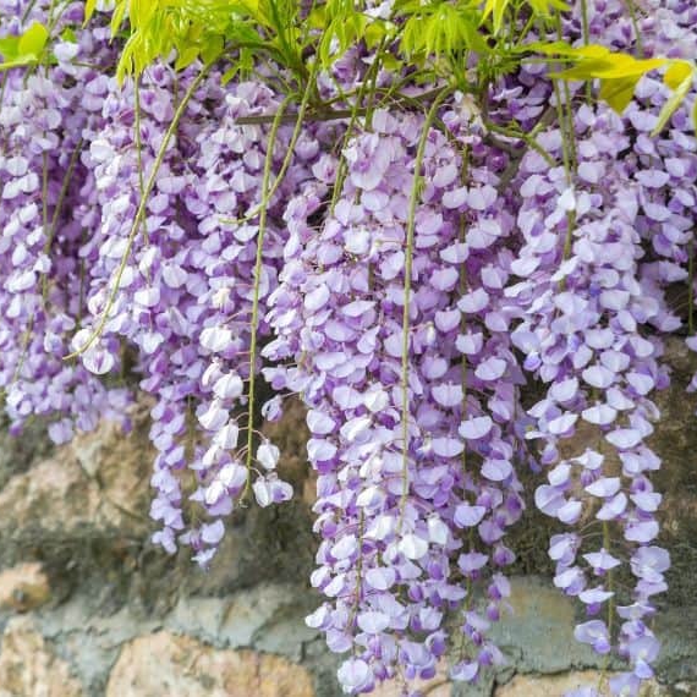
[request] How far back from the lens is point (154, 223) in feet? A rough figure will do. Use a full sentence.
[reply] Relative to the camera, point (154, 223) sits at a depth of 4 ft.
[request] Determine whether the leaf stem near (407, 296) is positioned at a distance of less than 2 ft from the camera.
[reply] no
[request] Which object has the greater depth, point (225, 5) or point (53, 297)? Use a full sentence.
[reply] Between point (225, 5) and point (53, 297), the greater distance from the camera belongs to point (53, 297).
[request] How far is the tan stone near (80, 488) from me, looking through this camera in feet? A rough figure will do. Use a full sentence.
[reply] The distance from the camera to the tan stone near (80, 488) is 5 ft.
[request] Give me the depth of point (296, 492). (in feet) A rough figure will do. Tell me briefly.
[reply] Point (296, 492) sits 5 ft from the camera.
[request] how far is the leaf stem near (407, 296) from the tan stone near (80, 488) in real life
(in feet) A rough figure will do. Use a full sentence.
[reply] The estimated distance from the leaf stem near (407, 296) to the tan stone near (80, 488) is 2 ft.
